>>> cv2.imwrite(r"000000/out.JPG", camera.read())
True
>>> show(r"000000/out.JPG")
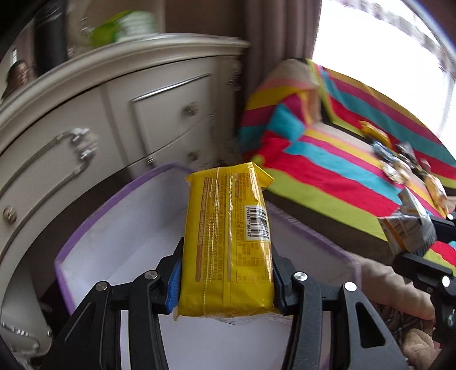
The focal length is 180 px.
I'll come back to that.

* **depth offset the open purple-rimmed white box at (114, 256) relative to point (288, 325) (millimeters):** 45
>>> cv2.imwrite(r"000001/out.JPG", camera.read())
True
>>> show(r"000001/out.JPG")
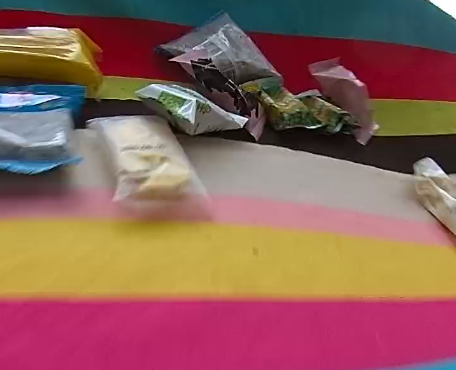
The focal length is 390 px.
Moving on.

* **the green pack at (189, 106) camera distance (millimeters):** 235
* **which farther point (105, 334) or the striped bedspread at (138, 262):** striped bedspread at (138, 262)
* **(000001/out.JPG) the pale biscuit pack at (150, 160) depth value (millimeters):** 205
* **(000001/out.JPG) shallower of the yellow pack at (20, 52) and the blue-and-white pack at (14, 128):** blue-and-white pack
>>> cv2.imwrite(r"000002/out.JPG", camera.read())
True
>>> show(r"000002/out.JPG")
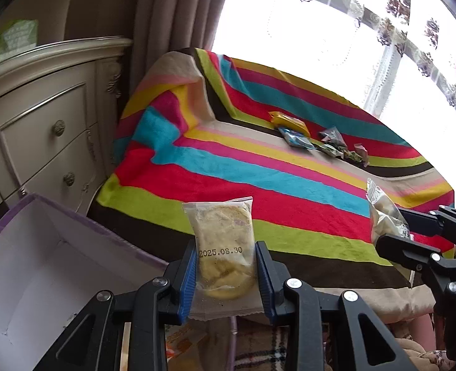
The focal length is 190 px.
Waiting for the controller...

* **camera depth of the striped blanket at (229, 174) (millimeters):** 309
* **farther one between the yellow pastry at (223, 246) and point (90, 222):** point (90, 222)
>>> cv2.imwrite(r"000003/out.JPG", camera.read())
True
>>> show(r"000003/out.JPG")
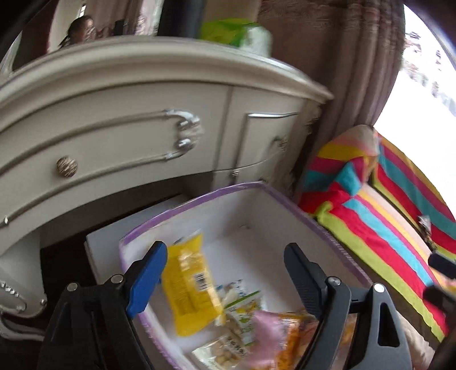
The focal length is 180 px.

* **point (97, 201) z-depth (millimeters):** 225
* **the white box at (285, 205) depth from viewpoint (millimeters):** 272
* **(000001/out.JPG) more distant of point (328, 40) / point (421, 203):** point (328, 40)
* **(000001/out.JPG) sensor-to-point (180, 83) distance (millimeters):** 319
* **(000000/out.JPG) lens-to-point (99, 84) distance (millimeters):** 153
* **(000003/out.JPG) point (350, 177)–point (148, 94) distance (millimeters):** 394
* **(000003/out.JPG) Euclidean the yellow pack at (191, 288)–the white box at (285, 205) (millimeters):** 187
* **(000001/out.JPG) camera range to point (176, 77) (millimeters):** 331
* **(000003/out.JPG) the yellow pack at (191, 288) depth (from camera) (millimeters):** 184
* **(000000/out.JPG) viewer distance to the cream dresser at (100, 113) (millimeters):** 182
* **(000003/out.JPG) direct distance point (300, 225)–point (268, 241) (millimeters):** 88
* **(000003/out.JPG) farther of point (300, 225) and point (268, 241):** point (268, 241)
